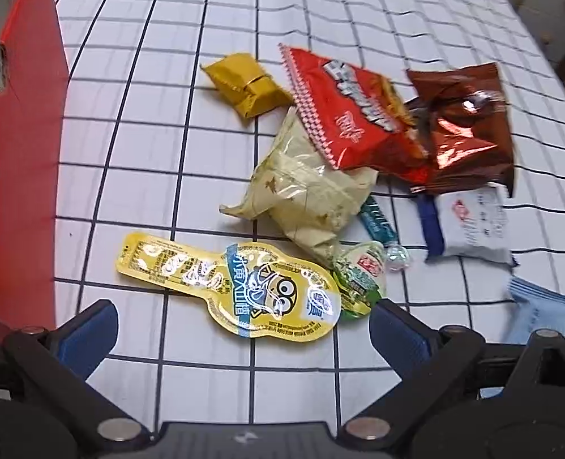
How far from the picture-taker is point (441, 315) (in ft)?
0.817

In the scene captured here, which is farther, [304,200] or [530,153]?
[530,153]

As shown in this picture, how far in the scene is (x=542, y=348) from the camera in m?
0.082

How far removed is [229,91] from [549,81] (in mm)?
399

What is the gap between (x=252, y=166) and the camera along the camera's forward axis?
26.9cm

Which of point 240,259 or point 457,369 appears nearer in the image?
point 457,369

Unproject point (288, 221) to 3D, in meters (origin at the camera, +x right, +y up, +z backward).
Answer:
(0.003, 0.005, -0.227)

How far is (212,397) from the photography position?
202mm

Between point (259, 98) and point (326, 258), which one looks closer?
point (326, 258)

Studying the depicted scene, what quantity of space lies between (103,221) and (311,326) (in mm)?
131

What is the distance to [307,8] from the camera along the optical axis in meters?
0.359

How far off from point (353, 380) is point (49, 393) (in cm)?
18.3

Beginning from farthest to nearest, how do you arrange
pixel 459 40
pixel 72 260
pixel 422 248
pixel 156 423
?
pixel 459 40
pixel 422 248
pixel 72 260
pixel 156 423

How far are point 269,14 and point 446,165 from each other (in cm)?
21.3

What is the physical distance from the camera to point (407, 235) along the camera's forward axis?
0.888ft

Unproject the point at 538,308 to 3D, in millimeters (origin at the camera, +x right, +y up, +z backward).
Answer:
(168, -53, -238)

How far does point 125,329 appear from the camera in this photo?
207mm

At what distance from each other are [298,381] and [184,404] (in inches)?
2.37

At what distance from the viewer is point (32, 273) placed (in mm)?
171

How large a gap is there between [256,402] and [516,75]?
0.421 metres

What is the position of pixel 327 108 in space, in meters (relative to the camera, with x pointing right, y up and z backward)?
(0.027, 0.070, -0.240)

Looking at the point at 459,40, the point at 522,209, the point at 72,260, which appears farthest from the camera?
the point at 459,40

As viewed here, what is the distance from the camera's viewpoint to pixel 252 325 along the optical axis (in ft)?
0.698
